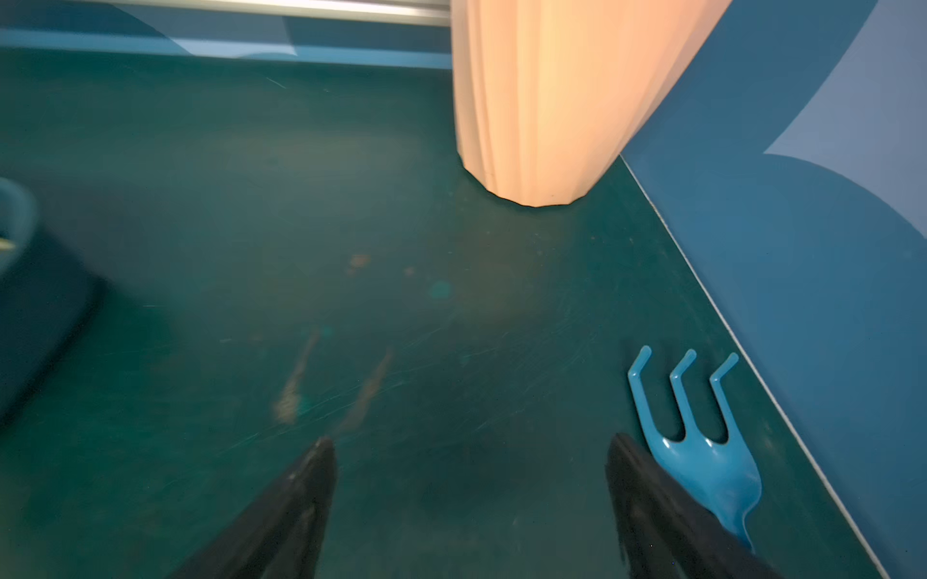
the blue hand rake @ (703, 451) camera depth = 220 millimetres.
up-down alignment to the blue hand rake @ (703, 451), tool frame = Down by 108 millimetres.
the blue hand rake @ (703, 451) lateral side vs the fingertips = Right.
